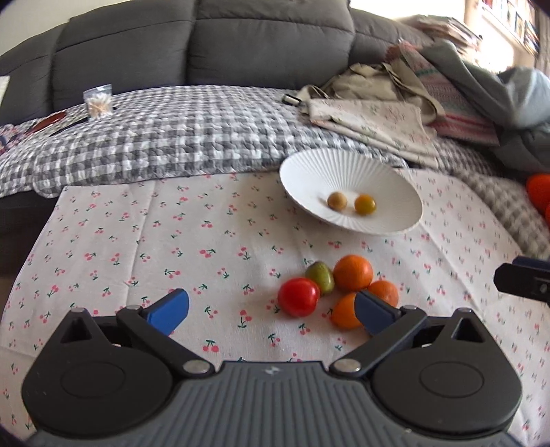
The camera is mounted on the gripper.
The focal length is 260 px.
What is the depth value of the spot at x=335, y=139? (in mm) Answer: 455 millimetres or so.
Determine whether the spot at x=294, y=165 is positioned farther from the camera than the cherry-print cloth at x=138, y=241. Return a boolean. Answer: True
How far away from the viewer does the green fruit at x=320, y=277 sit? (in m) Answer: Its depth is about 0.247 metres.
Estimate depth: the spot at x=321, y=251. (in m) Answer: 0.302 metres or so.
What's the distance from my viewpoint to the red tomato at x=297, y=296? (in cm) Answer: Around 22.3 centimetres.
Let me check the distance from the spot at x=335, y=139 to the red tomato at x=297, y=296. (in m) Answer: It's about 0.343 metres.
